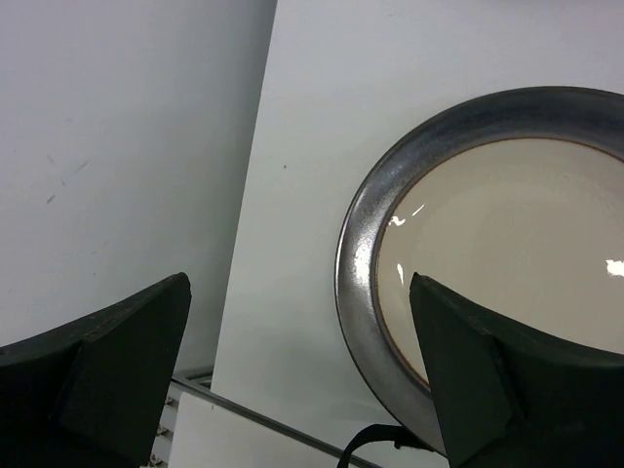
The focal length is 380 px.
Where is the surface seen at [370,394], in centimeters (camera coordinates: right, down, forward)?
(3.9, 11.4, 27.1)

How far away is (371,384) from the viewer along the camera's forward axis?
242mm

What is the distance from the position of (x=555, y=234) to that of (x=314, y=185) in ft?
0.58

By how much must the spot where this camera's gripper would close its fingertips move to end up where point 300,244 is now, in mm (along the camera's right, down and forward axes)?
(-6, -10, 169)

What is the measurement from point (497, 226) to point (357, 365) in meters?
0.13

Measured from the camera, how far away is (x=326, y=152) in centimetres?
31.6

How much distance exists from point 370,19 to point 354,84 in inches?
2.18

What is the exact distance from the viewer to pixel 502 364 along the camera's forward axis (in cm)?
7.7

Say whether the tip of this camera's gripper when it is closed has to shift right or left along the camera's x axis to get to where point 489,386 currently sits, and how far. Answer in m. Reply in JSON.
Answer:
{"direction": "right", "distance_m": 0.045}

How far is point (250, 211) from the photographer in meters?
0.35

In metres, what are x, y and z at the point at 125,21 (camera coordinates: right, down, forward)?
(-0.169, -0.188, 0.335)

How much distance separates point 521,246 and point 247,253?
0.723ft

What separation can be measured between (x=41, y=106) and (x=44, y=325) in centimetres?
17.1

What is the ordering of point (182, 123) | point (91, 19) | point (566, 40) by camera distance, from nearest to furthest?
point (566, 40)
point (91, 19)
point (182, 123)

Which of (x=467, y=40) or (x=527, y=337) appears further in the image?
(x=467, y=40)

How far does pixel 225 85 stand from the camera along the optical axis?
0.42 metres

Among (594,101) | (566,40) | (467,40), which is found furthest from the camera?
(467,40)

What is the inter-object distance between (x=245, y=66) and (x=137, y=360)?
40.0cm

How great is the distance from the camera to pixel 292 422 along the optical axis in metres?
0.30

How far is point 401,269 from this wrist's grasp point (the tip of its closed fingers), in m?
0.14

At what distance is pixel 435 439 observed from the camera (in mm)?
222

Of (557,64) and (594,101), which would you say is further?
(557,64)

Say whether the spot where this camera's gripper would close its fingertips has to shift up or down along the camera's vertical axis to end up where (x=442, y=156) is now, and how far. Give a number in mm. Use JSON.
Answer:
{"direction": "up", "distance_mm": 70}

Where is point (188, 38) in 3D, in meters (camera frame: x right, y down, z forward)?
(-0.129, -0.199, 0.386)

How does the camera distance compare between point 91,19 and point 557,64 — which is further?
point 91,19

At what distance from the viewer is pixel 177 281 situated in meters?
0.14

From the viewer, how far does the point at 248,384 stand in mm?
328
